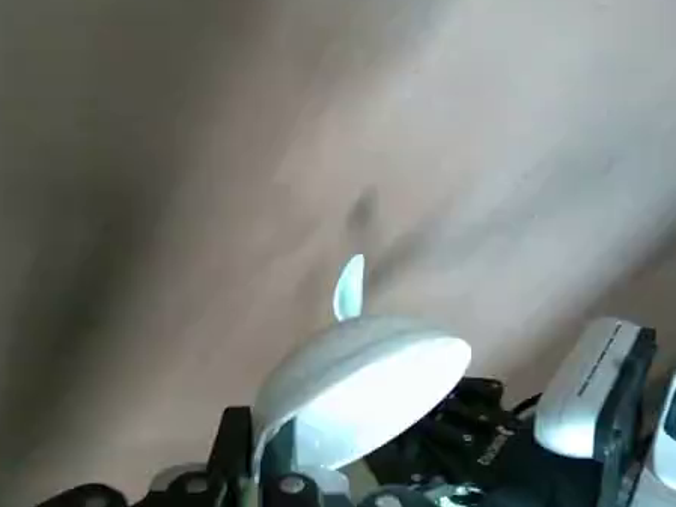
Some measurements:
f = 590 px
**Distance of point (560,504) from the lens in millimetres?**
271 mm.

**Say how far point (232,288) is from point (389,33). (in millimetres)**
218 mm.

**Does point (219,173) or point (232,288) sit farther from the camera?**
Point (232,288).

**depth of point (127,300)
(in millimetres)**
410 mm.

